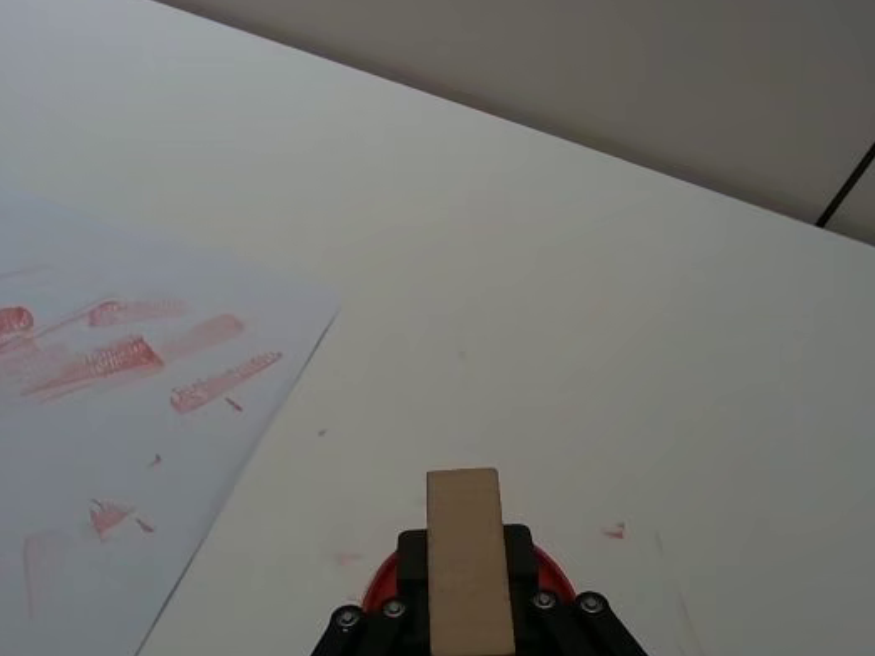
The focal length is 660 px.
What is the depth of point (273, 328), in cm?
24.8
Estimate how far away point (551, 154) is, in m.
0.323
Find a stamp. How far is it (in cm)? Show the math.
Position in the image: (467, 576)
Edges: (426, 578), (508, 574)
Apparent span = sqrt((508 - 426)^2 + (578 - 574)^2) = 82 px
Physical span: about 1.8 cm
Distance from the camera = focal length * physical span / apparent span = 660 * 1.8 / 82 = 14.5 cm
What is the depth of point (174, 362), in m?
0.234
